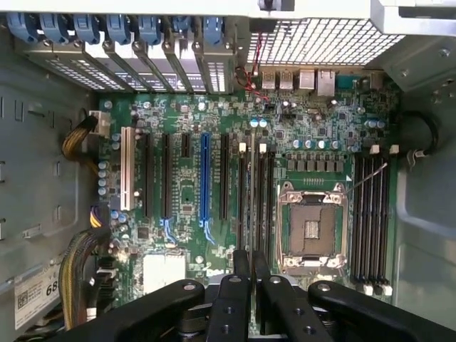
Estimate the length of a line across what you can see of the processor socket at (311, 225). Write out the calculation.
Physical size ≈ 8.3 cm
Edge pixels: (310, 267), (312, 191)
Size in pixels = √((312 - 310)² + (267 - 191)²) = 76 px
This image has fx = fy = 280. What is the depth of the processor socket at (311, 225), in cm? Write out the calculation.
Distance = focal length · physical size / size in pixels = 280 · 8.3 / 76 = 30.6 cm
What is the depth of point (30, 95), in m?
0.207
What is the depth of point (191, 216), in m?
0.303
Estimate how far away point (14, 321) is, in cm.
20.0
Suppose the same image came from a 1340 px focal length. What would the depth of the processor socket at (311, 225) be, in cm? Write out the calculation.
Distance = focal length · physical size / size in pixels = 1340 · 8.3 / 76 = 146.3 cm
